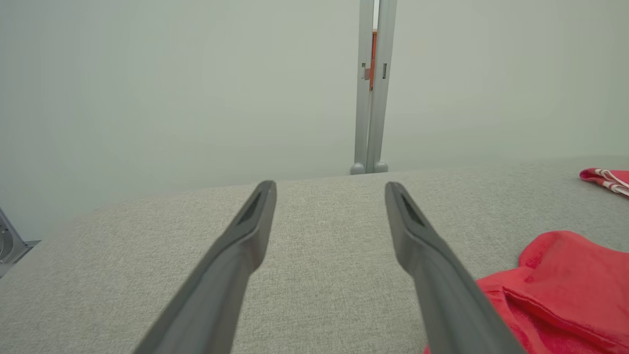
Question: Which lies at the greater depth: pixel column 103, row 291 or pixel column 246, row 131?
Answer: Pixel column 246, row 131 is farther.

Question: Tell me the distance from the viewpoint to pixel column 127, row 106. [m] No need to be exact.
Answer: Somewhere near 0.61 metres.

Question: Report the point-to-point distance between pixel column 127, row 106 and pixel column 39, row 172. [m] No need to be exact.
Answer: I'd say 0.31 metres.

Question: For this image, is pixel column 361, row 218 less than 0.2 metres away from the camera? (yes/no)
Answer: no

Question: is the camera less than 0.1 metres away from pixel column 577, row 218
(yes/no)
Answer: no

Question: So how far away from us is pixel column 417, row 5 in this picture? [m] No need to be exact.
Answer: 0.58 metres.

